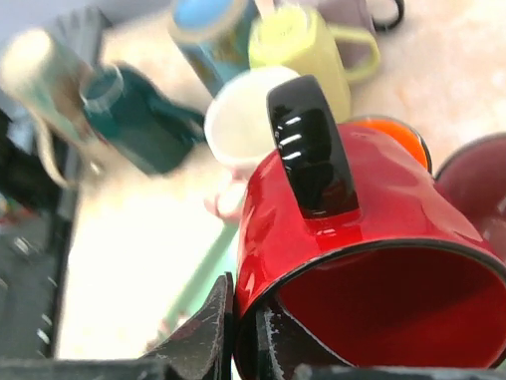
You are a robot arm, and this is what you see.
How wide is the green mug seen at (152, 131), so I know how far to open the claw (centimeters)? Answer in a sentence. Side to side, the width of the green mug seen at (152, 131) is about 7.2 cm.
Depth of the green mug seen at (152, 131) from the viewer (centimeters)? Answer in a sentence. Relative to the camera, the green mug seen at (152, 131) sits at a depth of 39.8 cm.
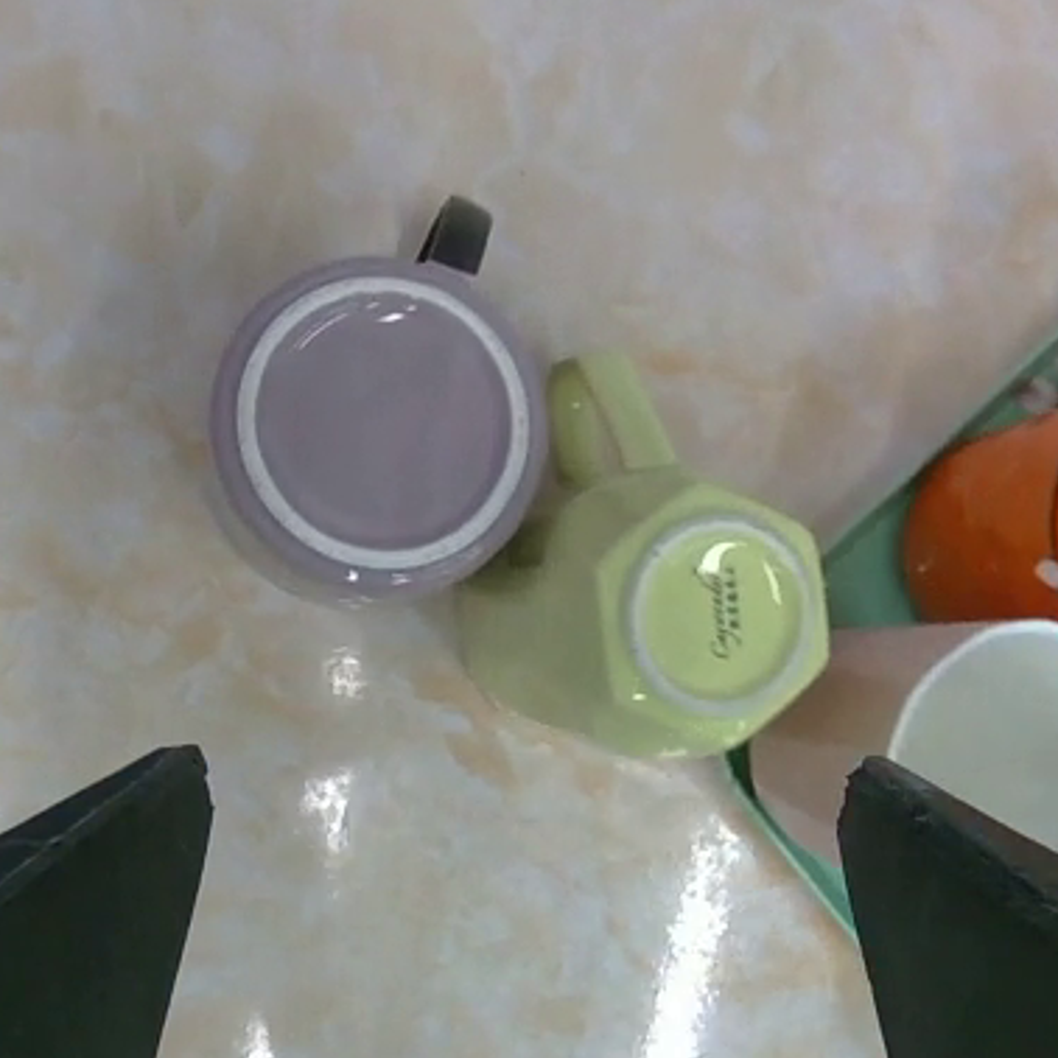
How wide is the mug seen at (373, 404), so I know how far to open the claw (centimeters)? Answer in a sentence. Side to side, the width of the mug seen at (373, 404) is about 8.1 cm.
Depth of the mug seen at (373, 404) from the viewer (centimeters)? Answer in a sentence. Relative to the camera, the mug seen at (373, 404) sits at a depth of 26.2 cm.
